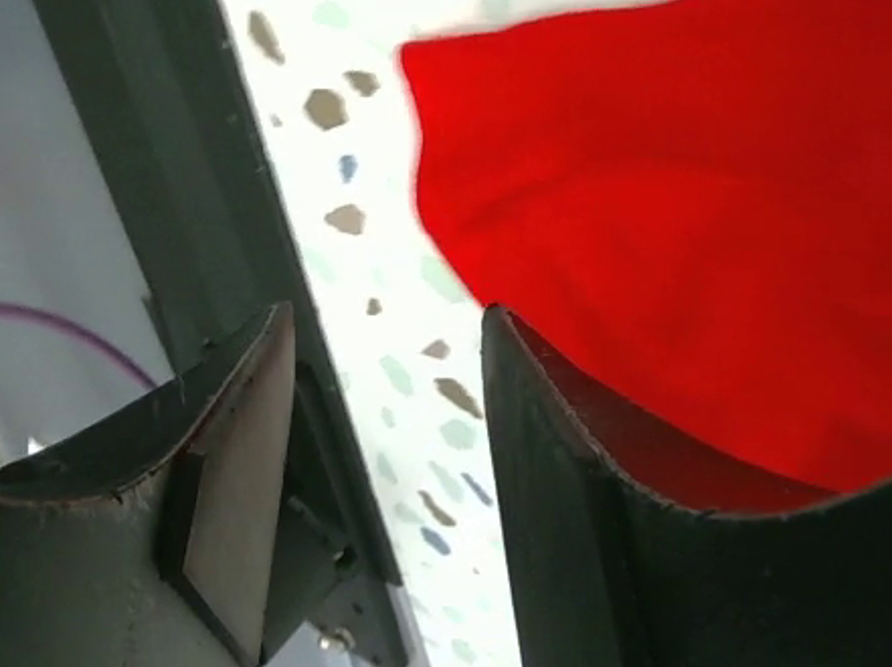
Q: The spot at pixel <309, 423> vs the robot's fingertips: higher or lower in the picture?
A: In the picture, the spot at pixel <309, 423> appears lower than the robot's fingertips.
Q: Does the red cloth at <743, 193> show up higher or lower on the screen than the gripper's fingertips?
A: In the image, the red cloth at <743, 193> appears higher than the gripper's fingertips.
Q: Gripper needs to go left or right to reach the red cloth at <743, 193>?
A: It's right for the red cloth at <743, 193>.
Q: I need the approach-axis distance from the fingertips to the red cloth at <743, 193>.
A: Around 1.5 in forward.
